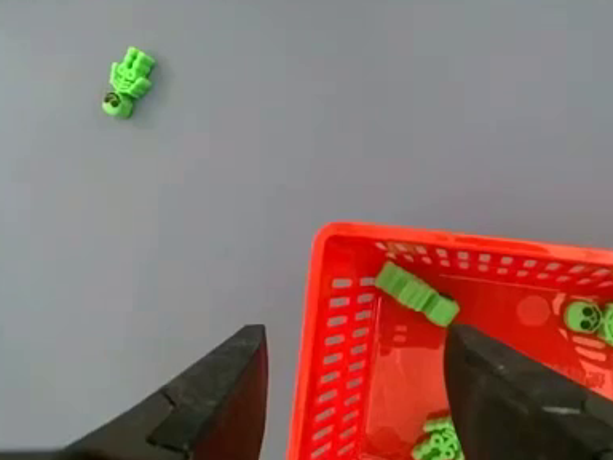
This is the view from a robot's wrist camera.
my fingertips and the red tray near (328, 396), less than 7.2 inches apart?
Yes.
